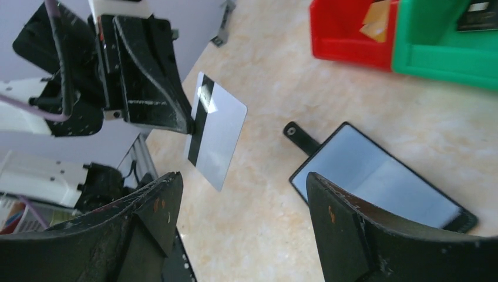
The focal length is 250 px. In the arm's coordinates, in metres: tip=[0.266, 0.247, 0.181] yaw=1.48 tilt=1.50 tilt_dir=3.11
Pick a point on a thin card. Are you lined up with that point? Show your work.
Thin card: at (218, 111)
Spot straight below the gripper: (354, 235)
Error right in the image ≈ -0.017 m
Error up in the image ≈ 0.057 m
Image right, in the arm's axes = (cos(yaw), sin(yaw)) = (cos(1.48), sin(1.48)) = (0.091, 0.996)
Image up, in the arm's axes = (-sin(yaw), cos(yaw)) = (-0.996, 0.091)
Move = error right × image right + error up × image up = -0.017 × (0.091, 0.996) + 0.057 × (-0.996, 0.091) = (-0.058, -0.012) m
New position = tip + move = (0.266, 0.247) + (-0.058, -0.012) = (0.208, 0.235) m
Length of the move = √((-0.058)² + (-0.012)²) = 0.059 m
Lined up (within 0.02 m)? 0.059 ≥ 0.02, so no
